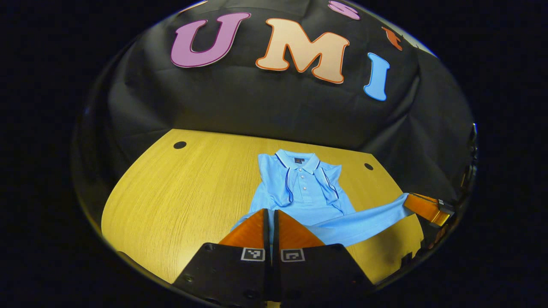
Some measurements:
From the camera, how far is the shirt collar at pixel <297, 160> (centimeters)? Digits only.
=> 47.4
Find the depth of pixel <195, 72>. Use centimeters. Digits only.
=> 34.1
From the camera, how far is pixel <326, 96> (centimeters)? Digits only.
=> 44.7
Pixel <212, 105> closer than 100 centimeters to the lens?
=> Yes.
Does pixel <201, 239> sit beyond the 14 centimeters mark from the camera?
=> Yes.
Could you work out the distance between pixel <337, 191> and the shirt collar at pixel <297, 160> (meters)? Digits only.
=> 0.184
